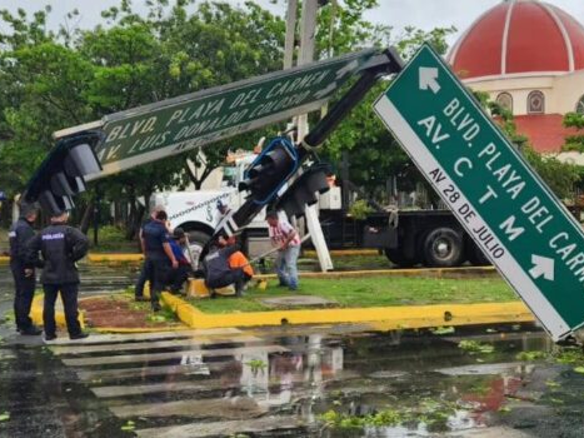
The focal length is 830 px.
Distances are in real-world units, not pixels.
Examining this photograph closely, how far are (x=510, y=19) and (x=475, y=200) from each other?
49534 mm

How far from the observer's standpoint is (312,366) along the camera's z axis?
28.0 ft

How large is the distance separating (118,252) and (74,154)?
17958 mm

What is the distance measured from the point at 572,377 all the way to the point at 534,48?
165ft

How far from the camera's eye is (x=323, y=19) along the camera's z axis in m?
24.0

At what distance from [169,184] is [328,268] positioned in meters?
11.7

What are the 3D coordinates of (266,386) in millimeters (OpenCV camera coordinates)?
(-229, 1523, 7602)

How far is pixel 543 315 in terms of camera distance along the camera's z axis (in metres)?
9.30

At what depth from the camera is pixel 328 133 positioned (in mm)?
13098

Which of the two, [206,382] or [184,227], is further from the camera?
[184,227]

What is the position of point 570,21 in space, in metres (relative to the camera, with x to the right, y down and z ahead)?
(18.90, -13.36, 57.05)

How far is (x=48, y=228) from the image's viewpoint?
10089 millimetres

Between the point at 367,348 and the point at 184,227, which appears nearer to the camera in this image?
the point at 367,348

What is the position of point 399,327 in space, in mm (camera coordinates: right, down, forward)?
(1466, 1476, 11418)

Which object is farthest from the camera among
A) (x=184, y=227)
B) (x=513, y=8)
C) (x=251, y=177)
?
(x=513, y=8)

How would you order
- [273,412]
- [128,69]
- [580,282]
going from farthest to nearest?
[128,69] → [580,282] → [273,412]

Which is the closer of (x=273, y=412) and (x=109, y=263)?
(x=273, y=412)

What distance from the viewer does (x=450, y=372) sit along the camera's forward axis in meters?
8.25

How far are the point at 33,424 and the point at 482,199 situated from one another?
18.0ft

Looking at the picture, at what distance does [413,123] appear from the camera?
9579 mm

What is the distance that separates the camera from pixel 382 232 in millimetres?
19374

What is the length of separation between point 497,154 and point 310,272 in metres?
9.35

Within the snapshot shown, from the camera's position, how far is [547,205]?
934 centimetres
